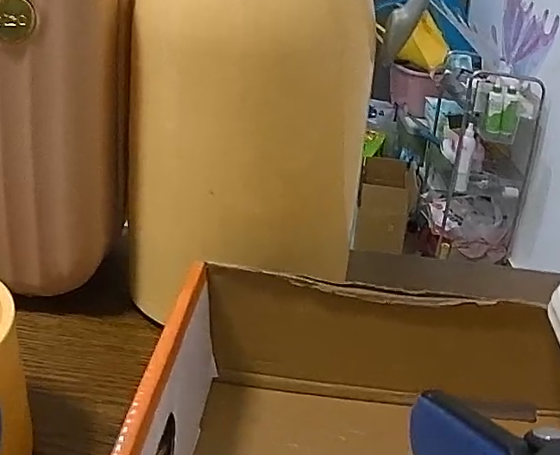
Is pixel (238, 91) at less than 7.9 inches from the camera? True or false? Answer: False
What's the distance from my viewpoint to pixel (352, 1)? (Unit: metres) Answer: 0.328 metres
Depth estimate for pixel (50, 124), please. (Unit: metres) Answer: 0.319 metres
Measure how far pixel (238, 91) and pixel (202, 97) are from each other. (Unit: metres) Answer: 0.019 metres
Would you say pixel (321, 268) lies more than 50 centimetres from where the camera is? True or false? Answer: False
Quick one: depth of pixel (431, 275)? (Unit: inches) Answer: 18.1 inches
